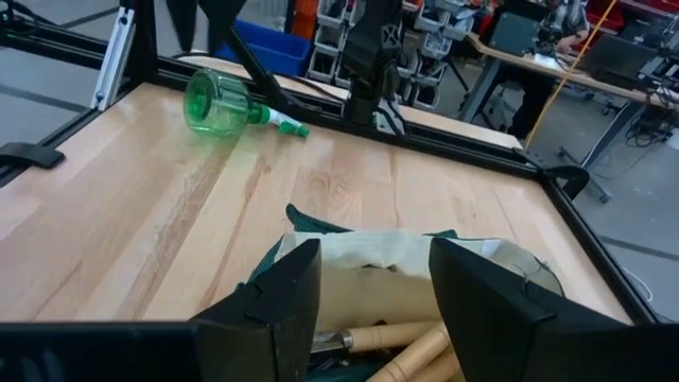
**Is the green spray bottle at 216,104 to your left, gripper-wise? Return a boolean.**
True

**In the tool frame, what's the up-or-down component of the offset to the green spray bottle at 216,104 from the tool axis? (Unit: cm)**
0.9 up

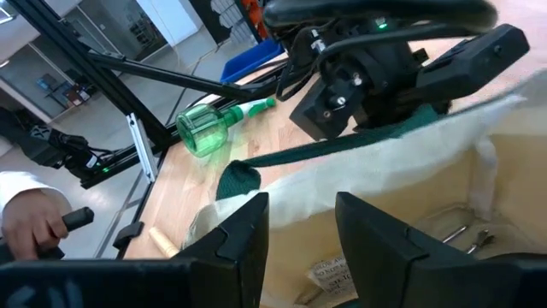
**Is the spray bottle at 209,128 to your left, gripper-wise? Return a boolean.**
True

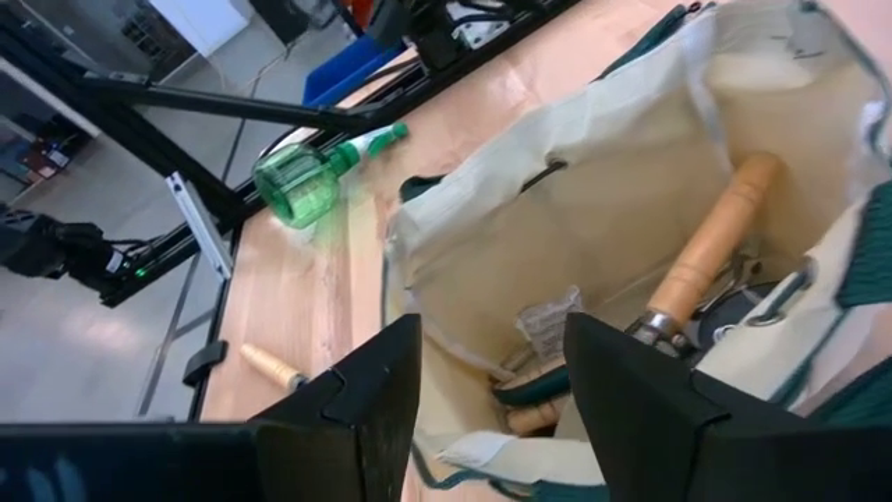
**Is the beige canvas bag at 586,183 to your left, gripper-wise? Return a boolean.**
False

